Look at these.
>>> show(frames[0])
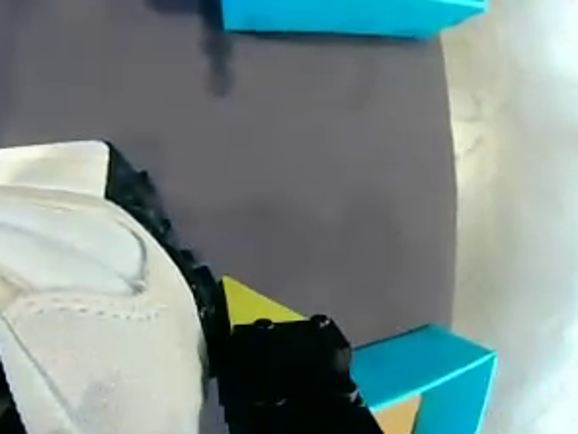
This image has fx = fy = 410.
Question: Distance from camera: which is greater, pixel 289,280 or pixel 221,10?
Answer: pixel 289,280

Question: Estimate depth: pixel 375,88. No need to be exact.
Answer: 52 cm

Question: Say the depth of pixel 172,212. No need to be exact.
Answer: 43 cm

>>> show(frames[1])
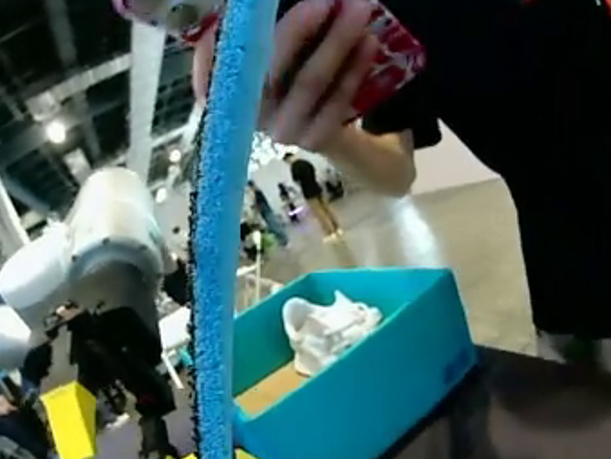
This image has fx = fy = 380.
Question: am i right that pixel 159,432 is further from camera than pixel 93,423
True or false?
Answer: true

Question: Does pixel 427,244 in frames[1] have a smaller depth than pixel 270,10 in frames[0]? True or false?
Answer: false

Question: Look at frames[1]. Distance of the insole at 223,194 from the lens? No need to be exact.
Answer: 6 cm

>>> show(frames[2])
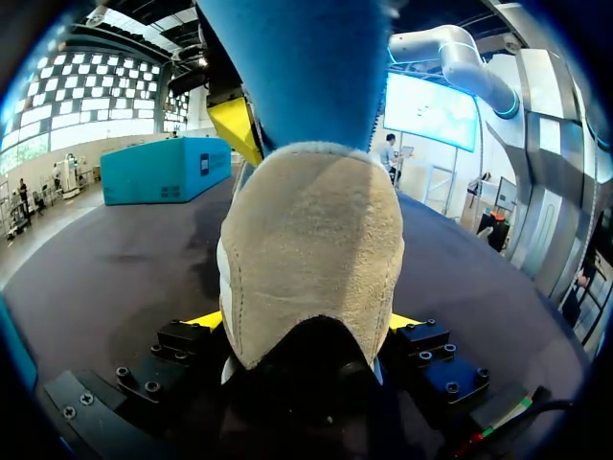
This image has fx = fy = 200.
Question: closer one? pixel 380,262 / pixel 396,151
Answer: pixel 380,262

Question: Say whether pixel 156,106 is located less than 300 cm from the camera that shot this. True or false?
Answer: false

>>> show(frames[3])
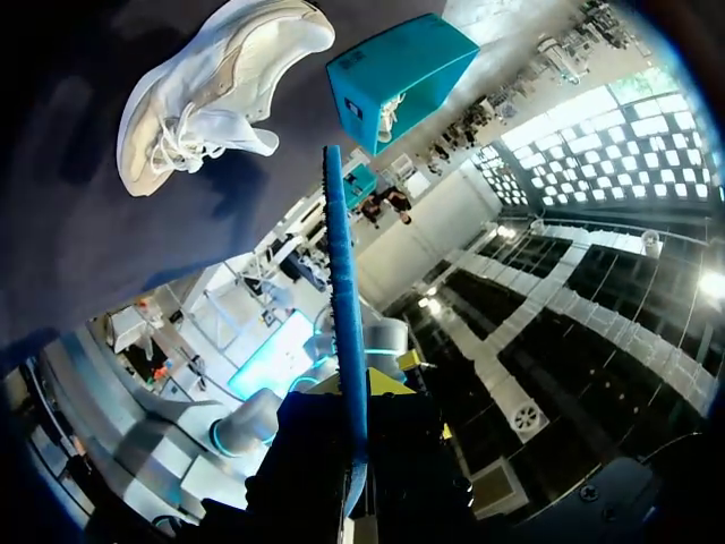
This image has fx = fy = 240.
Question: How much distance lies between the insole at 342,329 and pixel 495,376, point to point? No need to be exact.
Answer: 691 cm

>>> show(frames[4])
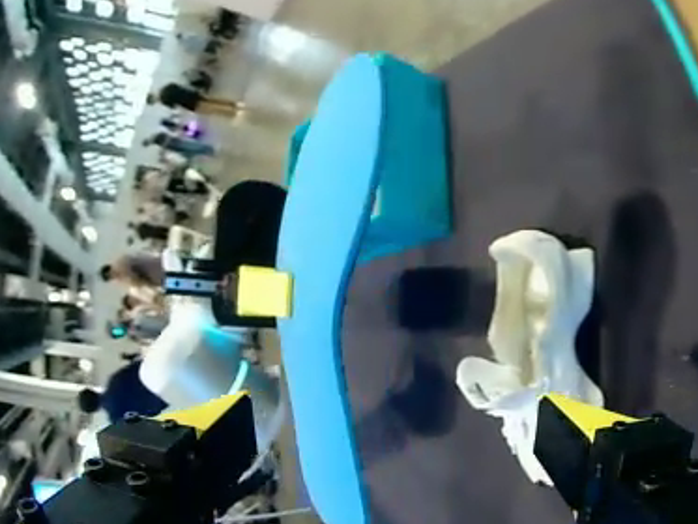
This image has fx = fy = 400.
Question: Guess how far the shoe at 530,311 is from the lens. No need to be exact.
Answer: 43 cm

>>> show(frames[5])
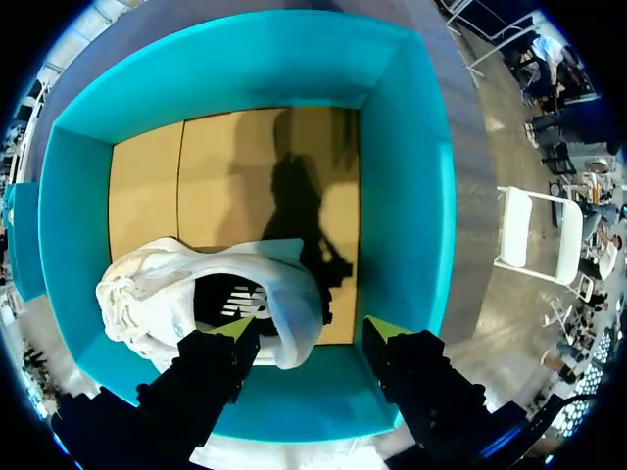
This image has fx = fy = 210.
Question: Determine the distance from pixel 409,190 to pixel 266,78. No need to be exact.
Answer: 15 cm

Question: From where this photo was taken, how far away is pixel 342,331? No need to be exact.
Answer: 23 cm

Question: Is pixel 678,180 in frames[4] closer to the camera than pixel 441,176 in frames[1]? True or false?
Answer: true

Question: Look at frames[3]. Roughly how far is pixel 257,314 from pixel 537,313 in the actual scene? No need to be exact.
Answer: 686 cm

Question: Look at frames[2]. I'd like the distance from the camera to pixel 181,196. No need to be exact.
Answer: 37 cm

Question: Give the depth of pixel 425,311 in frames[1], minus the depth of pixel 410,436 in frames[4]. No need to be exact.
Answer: -21 cm

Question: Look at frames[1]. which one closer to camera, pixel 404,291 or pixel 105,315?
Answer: pixel 105,315

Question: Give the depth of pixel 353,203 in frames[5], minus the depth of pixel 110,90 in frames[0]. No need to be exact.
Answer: -18 cm

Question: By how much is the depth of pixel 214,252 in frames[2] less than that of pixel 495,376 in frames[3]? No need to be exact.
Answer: 509 cm

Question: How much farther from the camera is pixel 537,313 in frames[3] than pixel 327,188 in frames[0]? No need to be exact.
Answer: 480 cm

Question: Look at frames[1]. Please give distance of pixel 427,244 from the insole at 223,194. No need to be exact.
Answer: 385 cm

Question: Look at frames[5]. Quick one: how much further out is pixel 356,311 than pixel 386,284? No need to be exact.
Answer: 7 cm

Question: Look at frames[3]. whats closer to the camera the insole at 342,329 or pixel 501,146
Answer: the insole at 342,329

